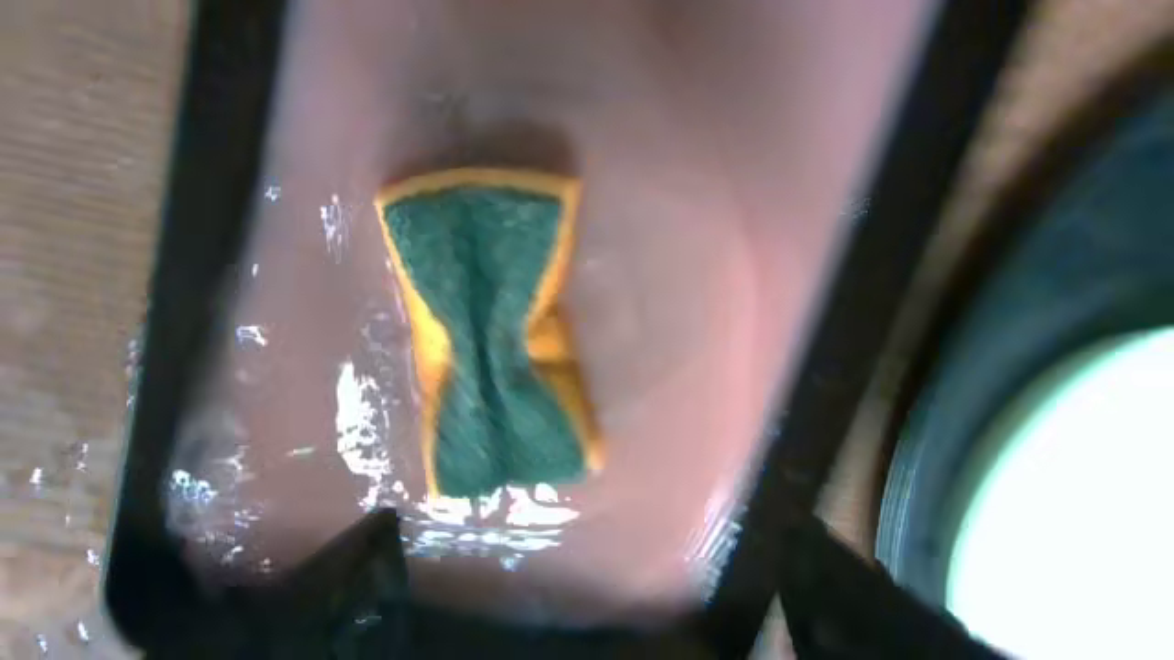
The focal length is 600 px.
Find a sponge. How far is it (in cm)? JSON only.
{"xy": [488, 330], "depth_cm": 15.8}
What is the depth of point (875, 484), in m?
0.229
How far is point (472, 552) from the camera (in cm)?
20.4
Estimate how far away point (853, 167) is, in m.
0.188
